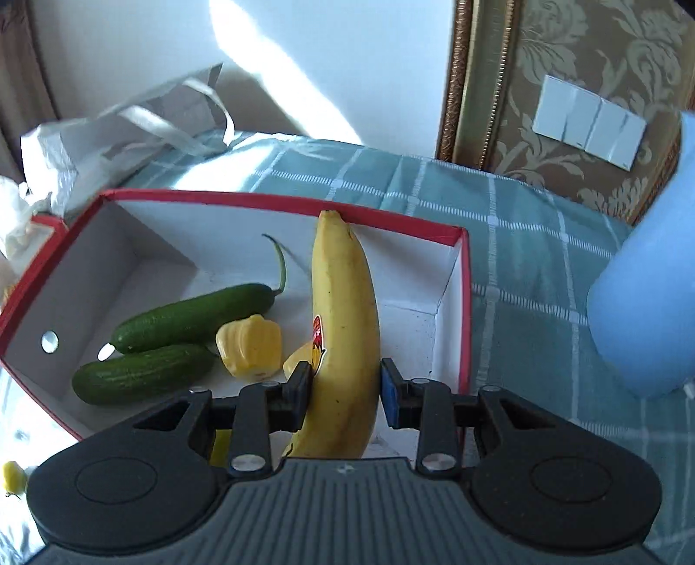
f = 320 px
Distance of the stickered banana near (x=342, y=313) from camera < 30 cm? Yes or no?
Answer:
Yes
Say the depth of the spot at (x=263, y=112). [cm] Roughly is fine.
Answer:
58 cm from the camera.
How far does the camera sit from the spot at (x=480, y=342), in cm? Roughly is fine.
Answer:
The spot at (x=480, y=342) sits about 24 cm away.
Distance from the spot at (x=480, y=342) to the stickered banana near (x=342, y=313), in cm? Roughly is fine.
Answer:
~15 cm
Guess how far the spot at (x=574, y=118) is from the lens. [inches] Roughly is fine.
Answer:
Maybe 12 in.
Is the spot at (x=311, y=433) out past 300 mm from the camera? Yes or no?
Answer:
No
